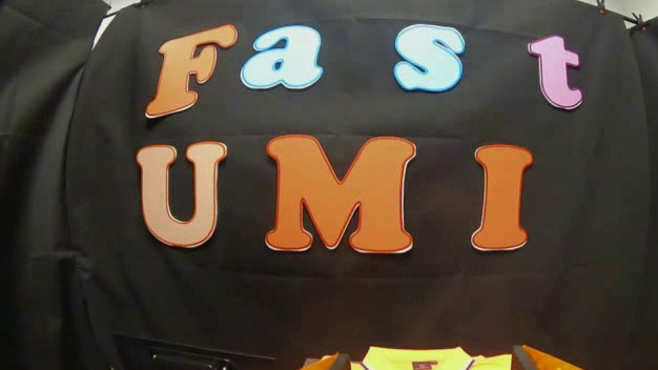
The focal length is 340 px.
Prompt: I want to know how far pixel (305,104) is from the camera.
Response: about 94.7 cm

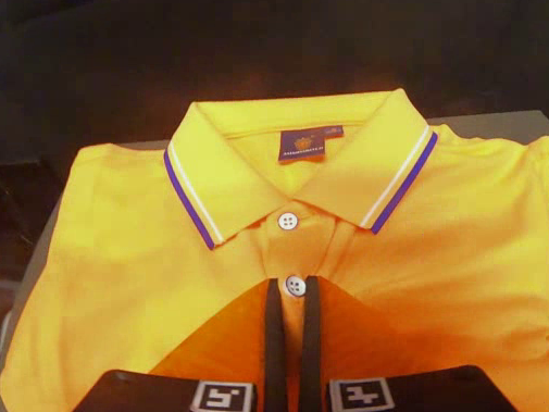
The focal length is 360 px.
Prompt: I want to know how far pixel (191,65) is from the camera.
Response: about 58.7 cm

